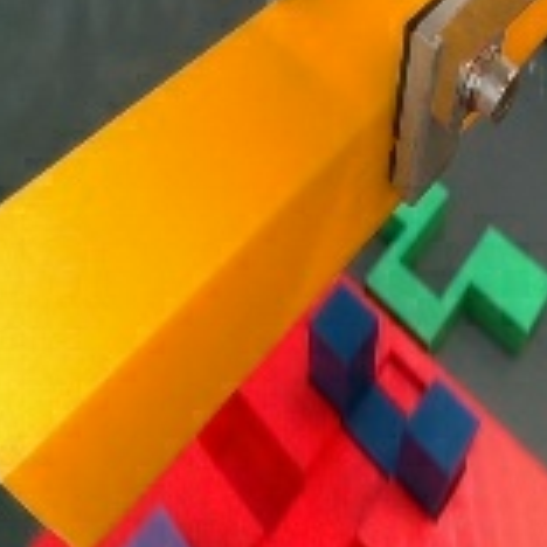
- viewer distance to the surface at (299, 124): 0.128 meters.
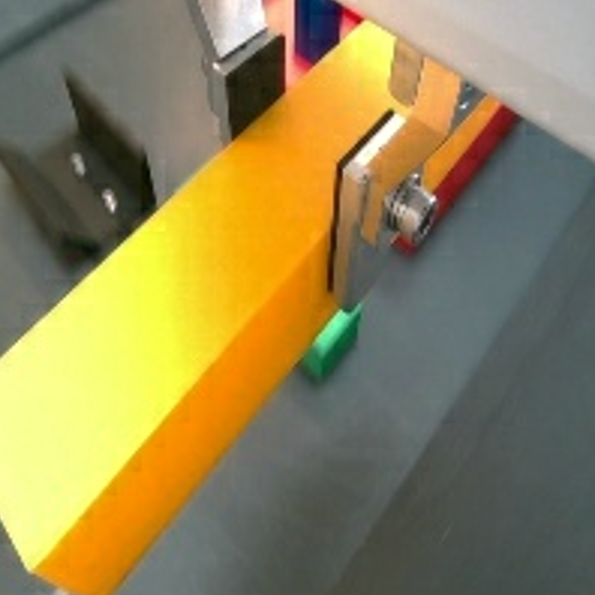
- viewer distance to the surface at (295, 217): 0.135 meters.
